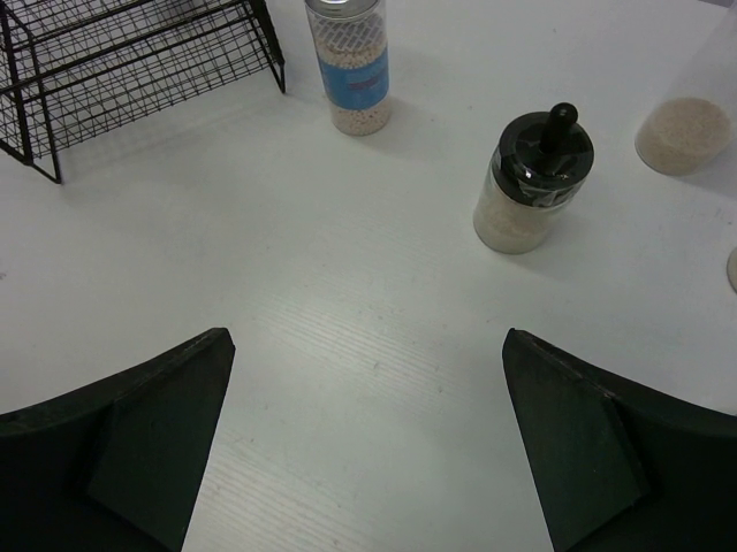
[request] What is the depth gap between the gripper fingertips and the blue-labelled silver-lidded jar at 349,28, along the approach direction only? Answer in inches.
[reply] 10.3
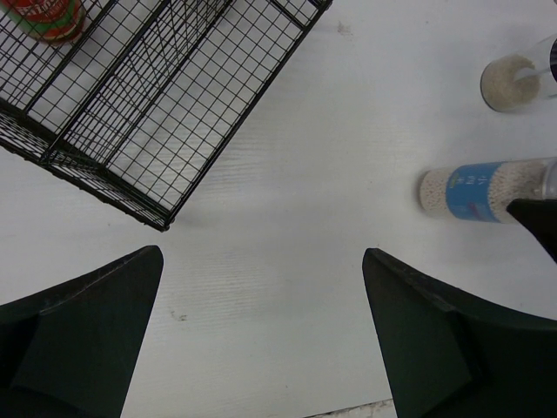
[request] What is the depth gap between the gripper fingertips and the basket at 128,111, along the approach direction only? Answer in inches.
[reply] 7.8
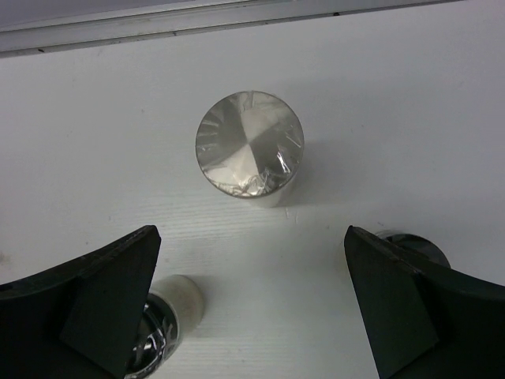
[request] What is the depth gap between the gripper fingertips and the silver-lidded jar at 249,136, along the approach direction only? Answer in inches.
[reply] 2.6
